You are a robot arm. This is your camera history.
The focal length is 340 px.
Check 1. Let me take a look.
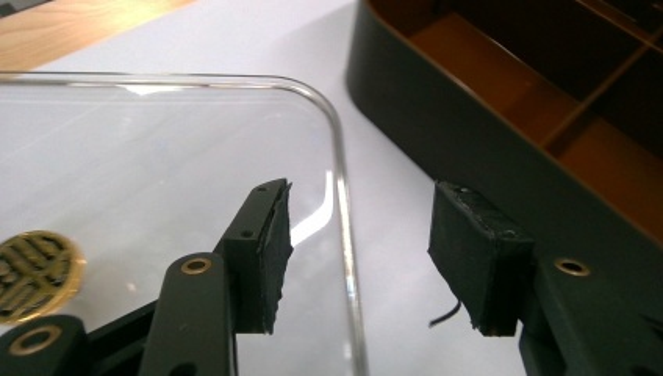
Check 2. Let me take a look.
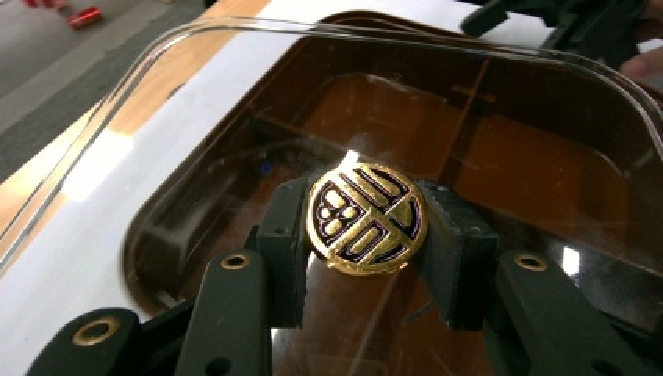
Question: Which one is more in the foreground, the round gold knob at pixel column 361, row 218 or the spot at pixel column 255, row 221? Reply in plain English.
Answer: the round gold knob at pixel column 361, row 218

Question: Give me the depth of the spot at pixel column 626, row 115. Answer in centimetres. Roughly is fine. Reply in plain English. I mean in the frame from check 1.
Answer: Approximately 21 cm.

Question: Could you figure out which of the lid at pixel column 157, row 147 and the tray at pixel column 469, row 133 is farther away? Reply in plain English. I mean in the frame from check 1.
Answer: Farther: the lid

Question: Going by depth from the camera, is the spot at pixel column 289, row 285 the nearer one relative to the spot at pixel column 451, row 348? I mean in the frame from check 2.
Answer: yes

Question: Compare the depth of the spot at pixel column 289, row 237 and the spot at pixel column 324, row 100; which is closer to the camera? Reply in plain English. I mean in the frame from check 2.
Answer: Looks like the spot at pixel column 289, row 237.

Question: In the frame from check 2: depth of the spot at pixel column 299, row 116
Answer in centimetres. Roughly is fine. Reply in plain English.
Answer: 28 cm, roughly.

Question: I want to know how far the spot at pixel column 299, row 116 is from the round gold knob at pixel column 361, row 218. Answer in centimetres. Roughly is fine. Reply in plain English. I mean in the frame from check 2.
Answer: Estimated: 20 cm.

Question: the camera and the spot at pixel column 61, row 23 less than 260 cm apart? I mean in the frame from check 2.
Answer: yes

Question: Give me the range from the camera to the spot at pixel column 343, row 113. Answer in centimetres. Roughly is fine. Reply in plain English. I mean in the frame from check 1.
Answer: It's 21 cm away.

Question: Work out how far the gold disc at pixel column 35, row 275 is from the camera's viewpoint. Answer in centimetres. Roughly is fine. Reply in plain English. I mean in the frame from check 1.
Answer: I'd estimate 12 cm.

